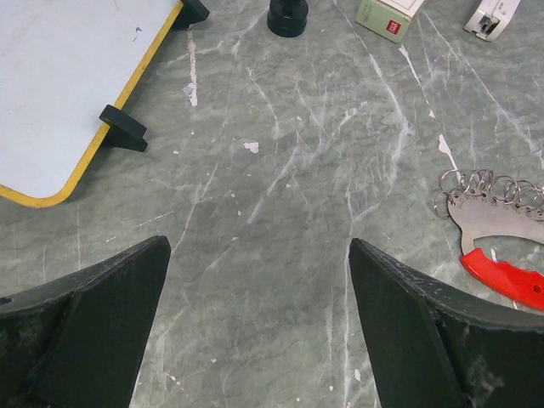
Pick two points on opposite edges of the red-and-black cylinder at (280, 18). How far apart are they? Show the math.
Real size ≈ 3.9 cm
Edge pixels: (267, 18), (306, 18)
Size in pixels = 306 - 267 = 39 px
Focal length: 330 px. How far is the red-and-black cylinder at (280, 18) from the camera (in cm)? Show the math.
Depth = focal length × real size / size in pixels = 330 × 3.9 / 39 = 33.0 cm
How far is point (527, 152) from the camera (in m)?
0.315
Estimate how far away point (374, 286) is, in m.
0.118
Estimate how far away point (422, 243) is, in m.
0.264
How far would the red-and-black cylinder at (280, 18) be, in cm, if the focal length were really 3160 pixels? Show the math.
Depth = focal length × real size / size in pixels = 3160 × 3.9 / 39 = 316.0 cm
